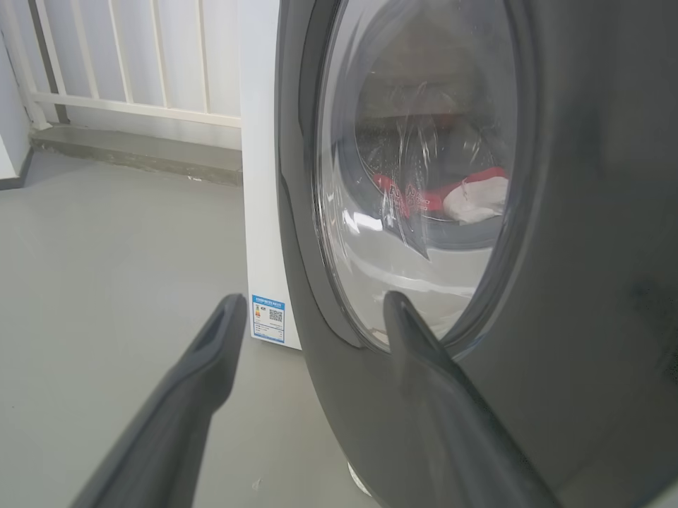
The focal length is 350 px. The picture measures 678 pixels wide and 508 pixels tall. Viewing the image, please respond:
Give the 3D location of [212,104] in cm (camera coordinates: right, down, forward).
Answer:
(-46.5, -54.6, 120.5)

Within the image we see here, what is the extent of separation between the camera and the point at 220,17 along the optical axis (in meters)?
1.031

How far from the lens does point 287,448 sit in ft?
1.721

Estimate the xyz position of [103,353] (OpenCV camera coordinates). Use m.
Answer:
(-0.459, 0.196, 0.632)

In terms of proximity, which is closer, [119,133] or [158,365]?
[158,365]

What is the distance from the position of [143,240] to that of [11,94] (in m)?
0.991

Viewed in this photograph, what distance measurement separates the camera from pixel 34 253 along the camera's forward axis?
0.884m

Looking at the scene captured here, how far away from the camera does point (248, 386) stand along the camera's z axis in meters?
0.609

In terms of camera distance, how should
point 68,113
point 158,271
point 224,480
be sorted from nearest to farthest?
point 224,480 < point 158,271 < point 68,113

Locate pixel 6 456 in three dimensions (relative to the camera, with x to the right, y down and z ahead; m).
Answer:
(-0.499, 0.306, 0.461)

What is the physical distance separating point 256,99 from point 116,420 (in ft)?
1.770

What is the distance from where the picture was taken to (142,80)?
119.8 centimetres

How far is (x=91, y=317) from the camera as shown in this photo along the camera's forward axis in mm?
706

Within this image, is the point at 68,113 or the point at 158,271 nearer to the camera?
the point at 158,271

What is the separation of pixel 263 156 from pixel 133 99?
115.8 cm

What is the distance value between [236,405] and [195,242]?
1.842 ft

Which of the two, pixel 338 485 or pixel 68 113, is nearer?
pixel 338 485

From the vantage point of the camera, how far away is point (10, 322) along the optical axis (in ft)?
2.211

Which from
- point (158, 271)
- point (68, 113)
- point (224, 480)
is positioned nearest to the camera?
point (224, 480)

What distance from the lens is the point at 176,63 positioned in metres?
1.138

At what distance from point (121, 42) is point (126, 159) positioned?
442 mm

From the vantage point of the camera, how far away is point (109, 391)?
1.869 ft

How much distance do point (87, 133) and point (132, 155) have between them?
319 mm
